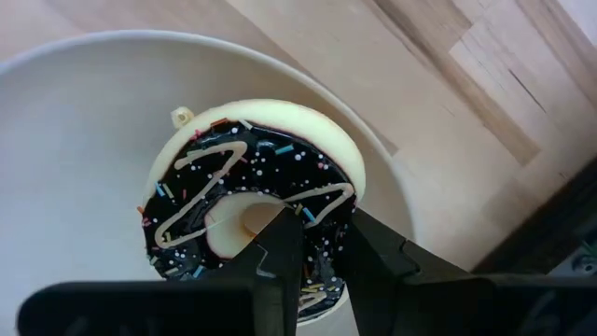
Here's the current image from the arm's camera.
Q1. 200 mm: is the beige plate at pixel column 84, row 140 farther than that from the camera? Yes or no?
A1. No

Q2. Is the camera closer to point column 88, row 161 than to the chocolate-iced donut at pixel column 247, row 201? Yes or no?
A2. No

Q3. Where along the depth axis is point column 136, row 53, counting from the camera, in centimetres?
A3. 10.1

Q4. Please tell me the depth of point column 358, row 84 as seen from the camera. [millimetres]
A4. 132

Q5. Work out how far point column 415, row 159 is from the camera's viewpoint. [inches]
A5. 5.7

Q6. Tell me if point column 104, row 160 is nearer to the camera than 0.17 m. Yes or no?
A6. Yes

